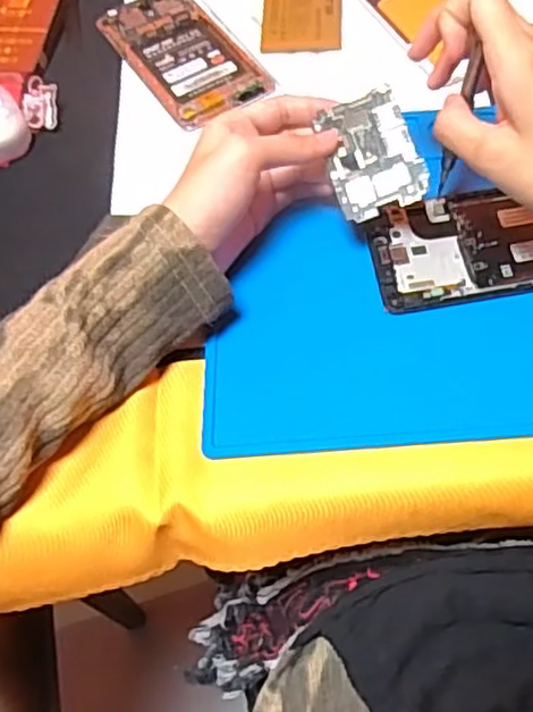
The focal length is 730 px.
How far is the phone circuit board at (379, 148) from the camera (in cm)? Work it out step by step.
Edges: (362, 96), (405, 207)
Actual size ≈ 6.4 cm
Size in the image = sqrt((405 - 362)^2 + (207 - 96)^2) = 119 px
Distance = focal length * actual size / size in the image = 730 * 6.4 / 119 = 39.3 cm
